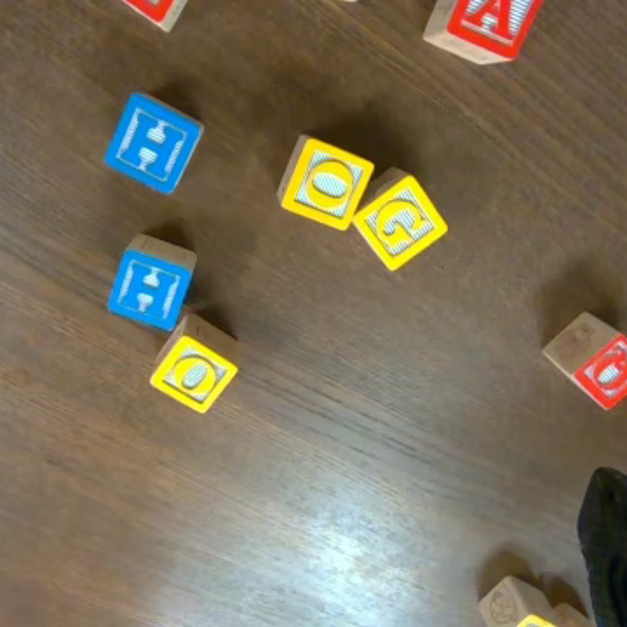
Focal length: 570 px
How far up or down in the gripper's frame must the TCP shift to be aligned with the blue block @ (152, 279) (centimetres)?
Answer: 2.1 centimetres down.
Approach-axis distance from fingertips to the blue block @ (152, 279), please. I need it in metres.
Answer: 0.155 metres.
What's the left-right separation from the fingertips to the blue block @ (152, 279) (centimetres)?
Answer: 4.9 centimetres left.
